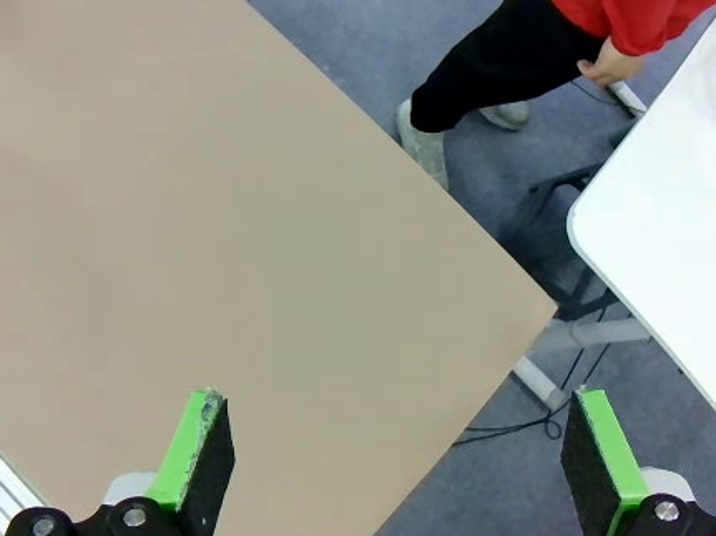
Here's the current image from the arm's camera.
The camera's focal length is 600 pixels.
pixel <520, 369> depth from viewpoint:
167 cm.
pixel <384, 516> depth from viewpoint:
66 cm.
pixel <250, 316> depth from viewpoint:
67 cm.
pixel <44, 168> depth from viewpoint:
65 cm.
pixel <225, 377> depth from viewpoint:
65 cm.
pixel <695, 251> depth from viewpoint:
82 cm.
